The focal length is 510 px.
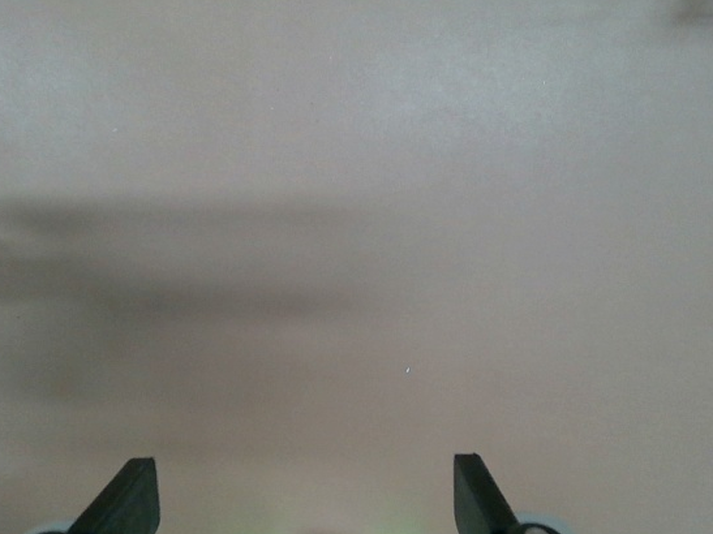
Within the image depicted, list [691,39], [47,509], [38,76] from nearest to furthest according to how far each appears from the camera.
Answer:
[691,39], [38,76], [47,509]

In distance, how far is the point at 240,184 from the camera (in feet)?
1.885

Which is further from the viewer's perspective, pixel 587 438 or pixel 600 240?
pixel 587 438

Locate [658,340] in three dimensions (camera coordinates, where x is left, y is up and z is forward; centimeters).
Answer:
(-35.6, -8.7, 59.9)

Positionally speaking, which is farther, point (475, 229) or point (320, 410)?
point (320, 410)

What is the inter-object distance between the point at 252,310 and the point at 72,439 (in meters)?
0.324

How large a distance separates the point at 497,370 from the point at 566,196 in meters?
0.220

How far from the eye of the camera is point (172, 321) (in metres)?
0.619

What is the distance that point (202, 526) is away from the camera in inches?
27.41

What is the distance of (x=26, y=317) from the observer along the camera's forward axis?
62.5cm

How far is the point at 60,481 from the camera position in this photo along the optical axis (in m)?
0.686

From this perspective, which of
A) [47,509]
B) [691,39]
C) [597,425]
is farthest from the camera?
[47,509]

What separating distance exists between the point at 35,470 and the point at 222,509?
0.270 meters

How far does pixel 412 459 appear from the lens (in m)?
0.653

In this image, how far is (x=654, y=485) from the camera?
647 mm

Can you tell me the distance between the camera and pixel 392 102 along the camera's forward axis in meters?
0.546

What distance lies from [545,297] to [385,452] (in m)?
0.282

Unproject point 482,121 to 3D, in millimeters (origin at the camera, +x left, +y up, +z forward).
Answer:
(-135, 155, 547)

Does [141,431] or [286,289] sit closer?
[286,289]

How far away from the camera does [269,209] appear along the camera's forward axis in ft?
1.904

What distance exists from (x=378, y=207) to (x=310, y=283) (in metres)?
0.120

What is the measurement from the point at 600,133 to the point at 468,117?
14.0cm

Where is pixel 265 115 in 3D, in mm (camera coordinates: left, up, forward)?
(100, 167, 555)
